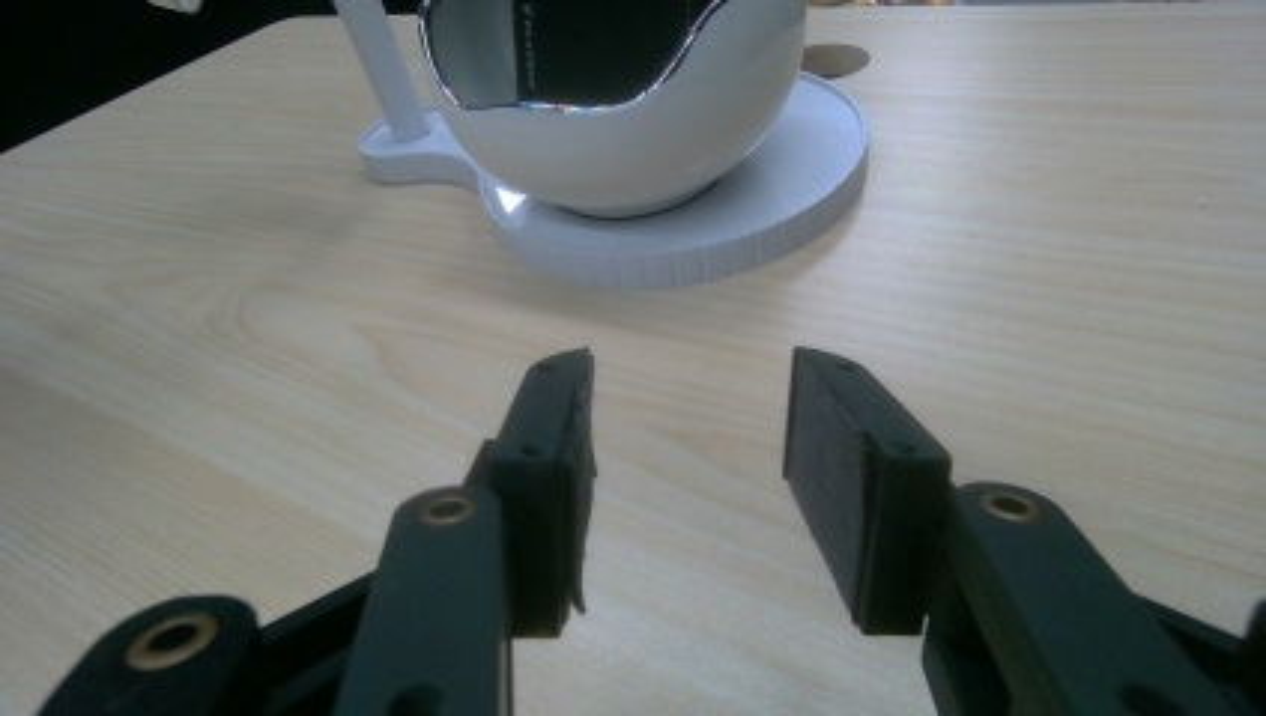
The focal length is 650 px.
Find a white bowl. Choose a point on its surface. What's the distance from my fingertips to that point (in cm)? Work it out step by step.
Where the fingertips would meet: at (683, 396), depth ≈ 11.2 cm
White bowl: at (604, 156), depth ≈ 20.2 cm
Ahead = object depth - fingertip depth = 20.2 - 11.2 = 9.0 cm
Right of the fingertips ≈ -1.7 cm
Down from the fingertips ≈ -6.9 cm
Distance = √(ahead² + right² + down²) = √(9.0² + (-1.7)² + (-6.9)²) = 11.5 cm
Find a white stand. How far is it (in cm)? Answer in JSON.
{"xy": [783, 195], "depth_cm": 23.8}
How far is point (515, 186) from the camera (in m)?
0.232
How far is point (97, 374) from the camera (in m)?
0.257
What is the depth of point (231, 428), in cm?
22.2
